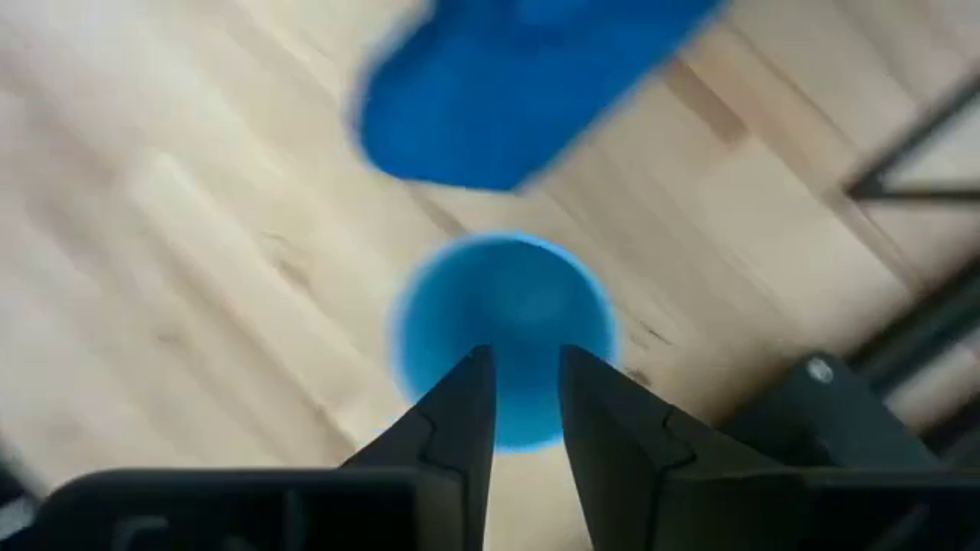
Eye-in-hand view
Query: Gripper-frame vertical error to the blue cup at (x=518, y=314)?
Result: 2 inches down
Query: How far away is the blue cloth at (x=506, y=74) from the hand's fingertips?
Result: about 7 inches
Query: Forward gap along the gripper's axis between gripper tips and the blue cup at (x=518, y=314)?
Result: about 6 inches
